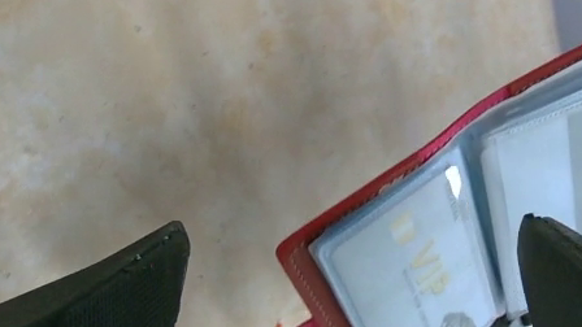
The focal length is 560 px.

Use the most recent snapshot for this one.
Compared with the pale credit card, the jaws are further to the left in the image.
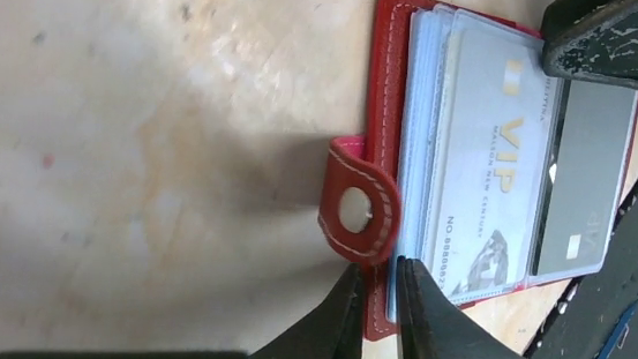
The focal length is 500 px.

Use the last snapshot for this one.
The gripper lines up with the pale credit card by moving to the right.
